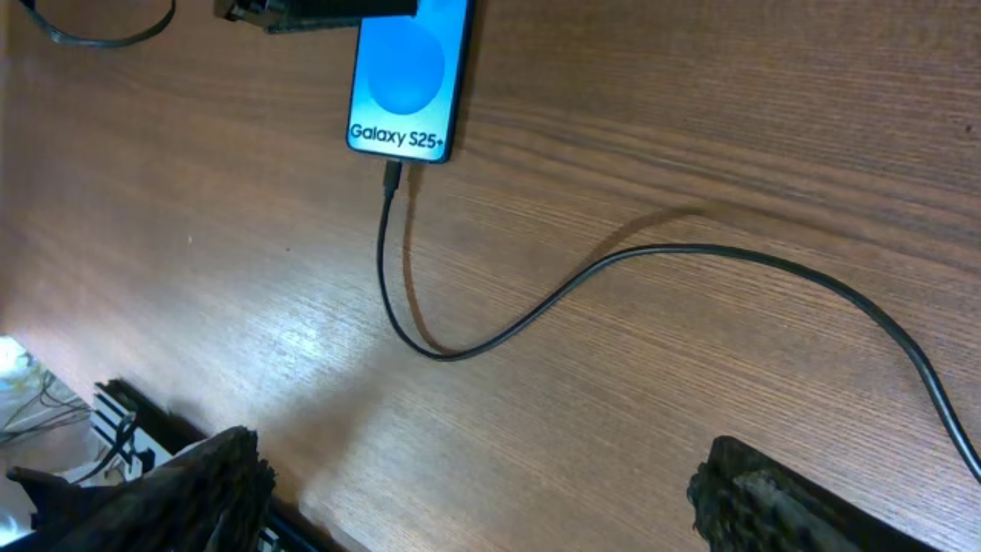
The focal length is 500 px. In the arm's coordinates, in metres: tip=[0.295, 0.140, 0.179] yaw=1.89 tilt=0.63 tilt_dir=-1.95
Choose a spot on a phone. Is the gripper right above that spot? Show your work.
Phone: pixel (410, 62)
Spot straight below the gripper: (667, 328)
Offset right in the image ≈ -0.159 m
Offset up in the image ≈ 0.163 m
Image right, in the arm's axes = (cos(yaw), sin(yaw)) = (cos(1.89), sin(1.89)) = (-0.314, 0.949)
Image up, in the arm's axes = (-sin(yaw), cos(yaw)) = (-0.949, -0.314)
Move = offset right × image right + offset up × image up = -0.159 × (-0.314, 0.949) + 0.163 × (-0.949, -0.314) = (-0.105, -0.202) m
Goal = tip + move = (0.295, 0.140) + (-0.105, -0.202) = (0.190, -0.062) m
Distance to move = √((-0.105)² + (-0.202)²) = 0.228 m
Lined up (within 0.02 m)? 0.228 ≥ 0.02, so no
